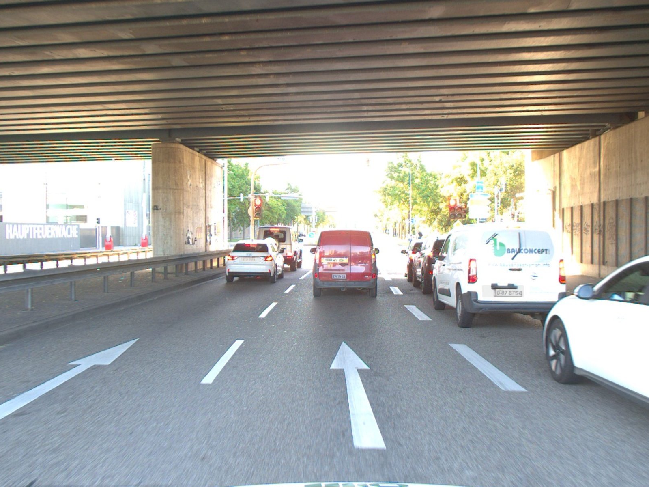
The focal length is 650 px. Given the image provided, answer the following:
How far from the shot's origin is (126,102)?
18314 mm

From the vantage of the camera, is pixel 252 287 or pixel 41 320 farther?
pixel 252 287

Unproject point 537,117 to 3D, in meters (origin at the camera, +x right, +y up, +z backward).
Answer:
(7.50, 4.22, -23.06)

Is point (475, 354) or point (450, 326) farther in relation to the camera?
point (450, 326)

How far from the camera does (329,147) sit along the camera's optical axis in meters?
28.5

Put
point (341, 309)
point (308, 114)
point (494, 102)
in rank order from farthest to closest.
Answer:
point (308, 114) > point (494, 102) > point (341, 309)

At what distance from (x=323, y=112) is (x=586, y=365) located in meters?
14.4

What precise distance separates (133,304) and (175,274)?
9.46 meters

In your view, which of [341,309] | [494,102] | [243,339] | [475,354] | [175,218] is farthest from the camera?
[175,218]

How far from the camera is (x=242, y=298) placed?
17038 millimetres

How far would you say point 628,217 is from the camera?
1980cm

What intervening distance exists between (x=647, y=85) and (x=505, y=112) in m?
4.76

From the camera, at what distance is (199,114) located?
66.5 feet

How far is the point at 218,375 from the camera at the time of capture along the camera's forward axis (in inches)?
294

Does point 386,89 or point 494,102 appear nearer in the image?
point 386,89

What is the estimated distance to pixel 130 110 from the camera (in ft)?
64.1

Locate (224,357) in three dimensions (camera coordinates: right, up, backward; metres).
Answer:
(-1.31, -1.42, -8.58)

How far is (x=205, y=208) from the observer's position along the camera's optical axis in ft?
94.5

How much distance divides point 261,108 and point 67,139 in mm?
11059

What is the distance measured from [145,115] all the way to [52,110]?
2.73 m

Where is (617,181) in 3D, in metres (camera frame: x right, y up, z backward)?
(9.24, 1.85, -20.67)

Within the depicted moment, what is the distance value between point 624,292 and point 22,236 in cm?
5332

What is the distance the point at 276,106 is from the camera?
19.0m
